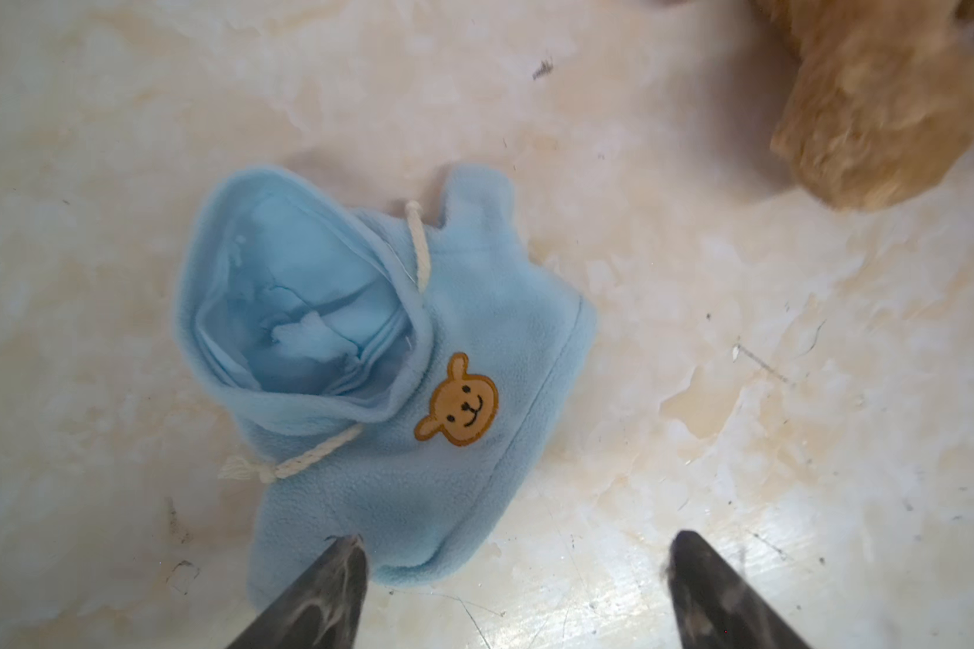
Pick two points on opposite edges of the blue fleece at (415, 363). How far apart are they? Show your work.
Actual size ≈ 15.9 cm
Endpoints: (211, 395), (592, 337)
Size in the image = √((592 - 211)² + (395 - 337)²) = 385 px
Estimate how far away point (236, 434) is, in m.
0.195
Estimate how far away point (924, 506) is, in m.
0.189
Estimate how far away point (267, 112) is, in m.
0.222
